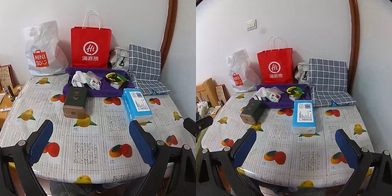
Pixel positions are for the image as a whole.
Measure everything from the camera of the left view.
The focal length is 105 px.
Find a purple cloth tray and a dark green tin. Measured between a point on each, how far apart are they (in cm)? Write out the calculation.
Purple cloth tray: at (106, 92), depth ~ 47.9 cm
Dark green tin: at (75, 101), depth ~ 38.1 cm
Gap across the image ~ 13.4 cm
Depth gap = 47.9 - 38.1 = 9.8 cm
Total distance = sqrt(gap across the image**2 + depth gap**2) = sqrt(13.4**2 + 9.8**2) = 16.6 cm
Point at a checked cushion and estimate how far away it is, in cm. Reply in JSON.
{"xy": [145, 59], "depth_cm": 57.4}
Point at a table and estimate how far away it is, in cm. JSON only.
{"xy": [89, 151], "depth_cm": 30.0}
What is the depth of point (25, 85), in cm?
52.2
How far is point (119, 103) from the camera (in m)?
0.477
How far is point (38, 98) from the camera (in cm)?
45.8
